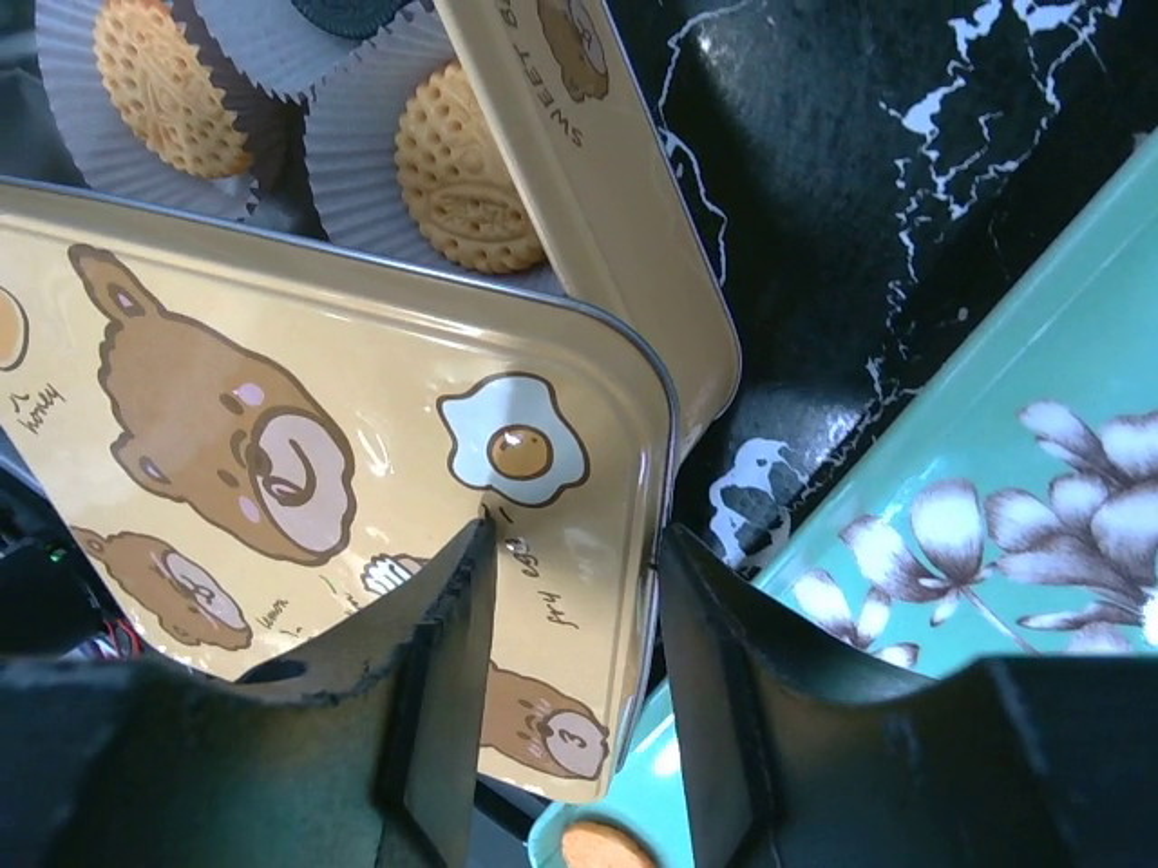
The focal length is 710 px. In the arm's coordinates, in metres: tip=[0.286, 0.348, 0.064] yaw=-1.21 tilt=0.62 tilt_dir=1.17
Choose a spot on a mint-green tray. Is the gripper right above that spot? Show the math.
Mint-green tray: pixel (996, 525)
Where the gripper would land: (577, 533)
Offset right in the picture ~ 0.079 m
Offset up in the picture ~ -0.003 m
Picture right, in the arm's axes = (cos(yaw), sin(yaw)) = (cos(-1.21), sin(-1.21)) = (0.353, -0.936)
Picture up, in the arm's axes = (-sin(yaw), cos(yaw)) = (0.936, 0.353)
Move = offset right * picture right + offset up * picture up = 0.079 * (0.353, -0.936) + (-0.003) * (0.936, 0.353) = (0.025, -0.075) m
Goal = tip + move = (0.286, 0.348) + (0.025, -0.075) = (0.311, 0.273) m
Length of the move = sqrt(0.025**2 + (-0.075)**2) = 0.079 m
Lined up (within 0.02 m)? 0.079 >= 0.02, so no
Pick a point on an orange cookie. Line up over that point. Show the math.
Orange cookie: pixel (460, 194)
Where the gripper would land: (577, 533)
Offset right in the picture ~ -0.042 m
Offset up in the picture ~ 0.064 m
Picture right, in the arm's axes = (cos(yaw), sin(yaw)) = (cos(-1.21), sin(-1.21)) = (0.353, -0.936)
Picture up, in the arm's axes = (-sin(yaw), cos(yaw)) = (0.936, 0.353)
Move = offset right * picture right + offset up * picture up = -0.042 * (0.353, -0.936) + 0.064 * (0.936, 0.353) = (0.045, 0.062) m
Goal = tip + move = (0.286, 0.348) + (0.045, 0.062) = (0.331, 0.410) m
Length of the move = sqrt(0.045**2 + 0.062**2) = 0.077 m
Lined up before moving (within 0.02 m)? 0.077 >= 0.02, so no
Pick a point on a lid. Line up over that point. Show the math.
Lid: pixel (259, 420)
Where the gripper would land: (577, 533)
Offset right in the picture ~ -0.068 m
Offset up in the picture ~ 0.021 m
Picture right, in the arm's axes = (cos(yaw), sin(yaw)) = (cos(-1.21), sin(-1.21)) = (0.353, -0.936)
Picture up, in the arm's axes = (-sin(yaw), cos(yaw)) = (0.936, 0.353)
Move = offset right * picture right + offset up * picture up = -0.068 * (0.353, -0.936) + 0.021 * (0.936, 0.353) = (-0.004, 0.071) m
Goal = tip + move = (0.286, 0.348) + (-0.004, 0.071) = (0.282, 0.419) m
Length of the move = sqrt((-0.004)**2 + 0.071**2) = 0.071 m
Lined up before moving (within 0.02 m)? 0.071 >= 0.02, so no
